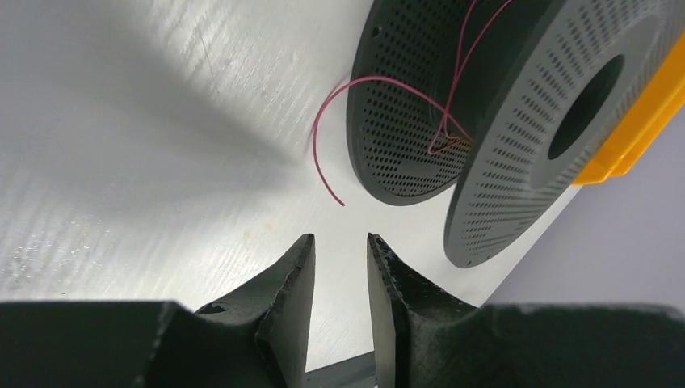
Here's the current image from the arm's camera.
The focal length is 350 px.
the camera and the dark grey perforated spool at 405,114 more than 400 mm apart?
no

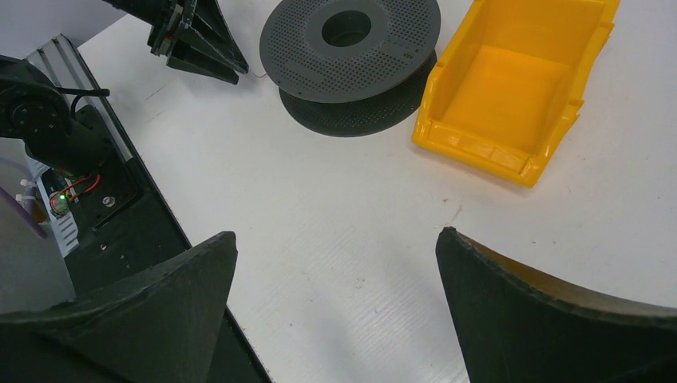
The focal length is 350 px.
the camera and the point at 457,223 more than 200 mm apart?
yes

